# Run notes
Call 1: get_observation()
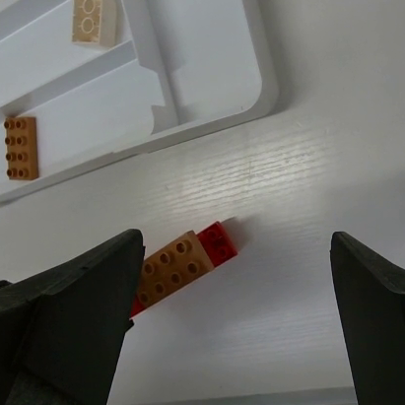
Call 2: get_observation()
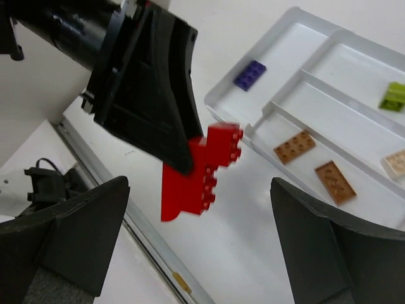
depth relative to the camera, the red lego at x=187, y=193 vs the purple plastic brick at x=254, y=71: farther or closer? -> closer
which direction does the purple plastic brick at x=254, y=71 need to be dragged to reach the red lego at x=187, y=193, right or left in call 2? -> left
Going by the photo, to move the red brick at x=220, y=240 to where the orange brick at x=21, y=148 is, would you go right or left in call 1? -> left
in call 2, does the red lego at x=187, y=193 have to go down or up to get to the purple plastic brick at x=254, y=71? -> up
